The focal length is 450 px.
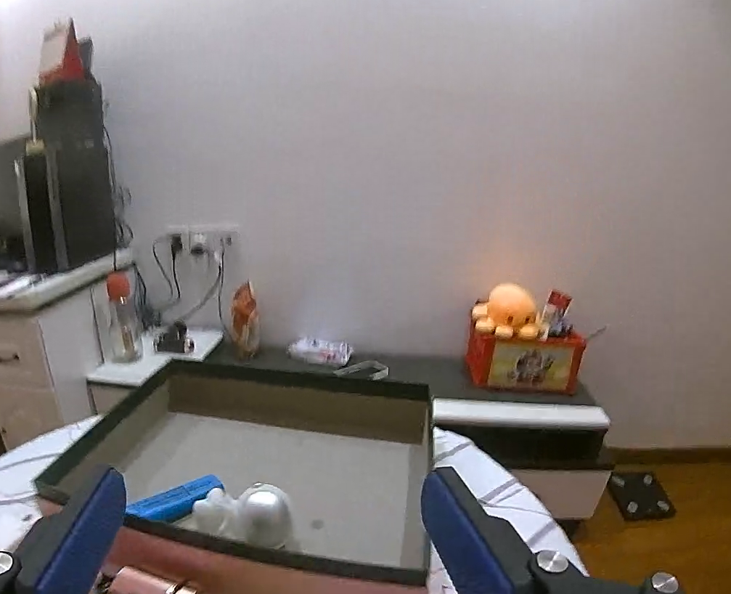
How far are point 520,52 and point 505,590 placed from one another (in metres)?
1.45

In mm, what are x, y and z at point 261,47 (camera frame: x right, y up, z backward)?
(-272, 772, -1195)

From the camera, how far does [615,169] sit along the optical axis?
1256mm

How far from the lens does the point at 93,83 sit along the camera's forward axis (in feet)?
3.60

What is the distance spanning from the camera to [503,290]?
1214 millimetres

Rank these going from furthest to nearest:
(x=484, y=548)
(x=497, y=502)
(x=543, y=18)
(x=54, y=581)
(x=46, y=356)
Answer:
1. (x=543, y=18)
2. (x=46, y=356)
3. (x=497, y=502)
4. (x=484, y=548)
5. (x=54, y=581)

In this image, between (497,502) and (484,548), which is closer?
(484,548)

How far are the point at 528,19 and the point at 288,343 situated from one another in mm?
1332

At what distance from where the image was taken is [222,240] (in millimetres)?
1360

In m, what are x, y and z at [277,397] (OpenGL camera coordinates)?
(-0.089, -0.102, -0.442)

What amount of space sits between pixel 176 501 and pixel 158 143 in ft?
4.23

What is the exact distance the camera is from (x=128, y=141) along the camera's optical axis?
4.181 feet

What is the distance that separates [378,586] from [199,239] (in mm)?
1310

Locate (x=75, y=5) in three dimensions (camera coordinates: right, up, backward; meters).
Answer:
(-0.949, 1.126, -1.123)

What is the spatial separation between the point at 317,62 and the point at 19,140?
100.7 centimetres

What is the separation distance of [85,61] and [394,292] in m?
1.23

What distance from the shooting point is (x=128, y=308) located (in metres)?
1.15

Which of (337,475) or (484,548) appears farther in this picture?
(337,475)

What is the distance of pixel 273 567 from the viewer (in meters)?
0.22

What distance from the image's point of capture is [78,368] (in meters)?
1.04

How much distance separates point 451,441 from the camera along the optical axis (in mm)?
436

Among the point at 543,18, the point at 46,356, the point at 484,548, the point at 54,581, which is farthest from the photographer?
the point at 543,18

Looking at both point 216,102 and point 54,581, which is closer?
point 54,581
